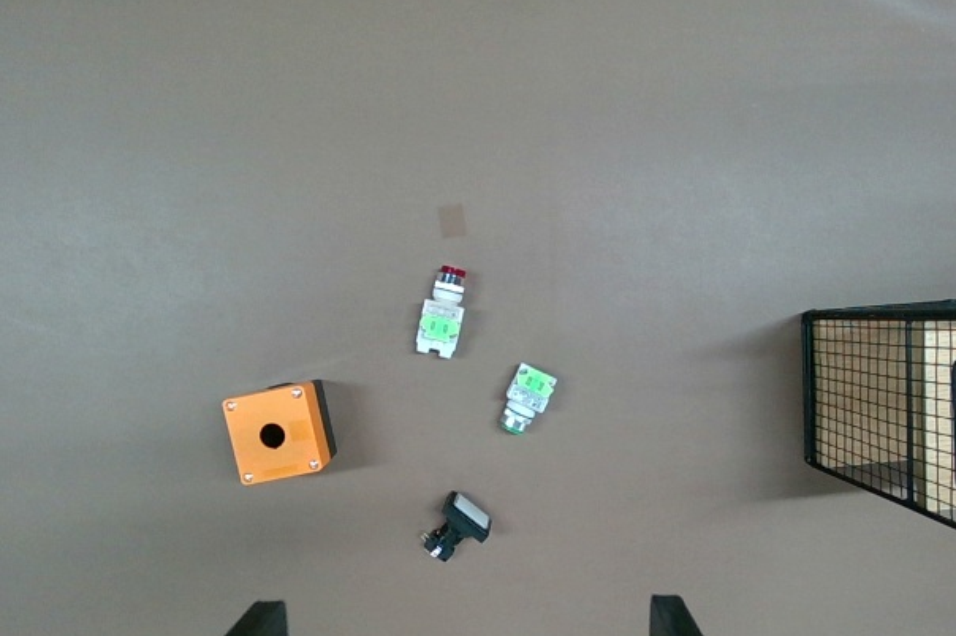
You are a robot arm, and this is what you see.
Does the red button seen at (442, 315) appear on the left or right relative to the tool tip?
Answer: Left
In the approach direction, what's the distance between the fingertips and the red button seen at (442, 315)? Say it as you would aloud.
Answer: Forty-one centimetres
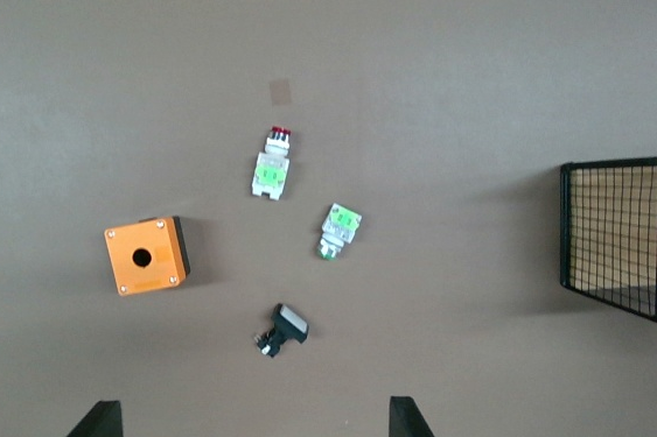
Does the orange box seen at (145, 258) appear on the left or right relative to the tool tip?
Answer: Left
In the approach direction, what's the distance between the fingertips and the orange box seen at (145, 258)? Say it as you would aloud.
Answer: Thirty-six centimetres
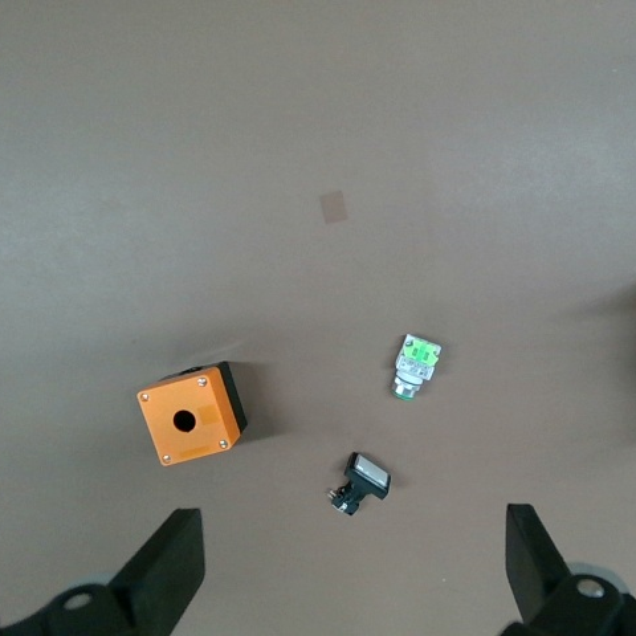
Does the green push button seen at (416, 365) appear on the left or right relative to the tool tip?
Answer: Right
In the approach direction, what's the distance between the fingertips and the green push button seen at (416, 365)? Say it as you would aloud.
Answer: Thirty-six centimetres
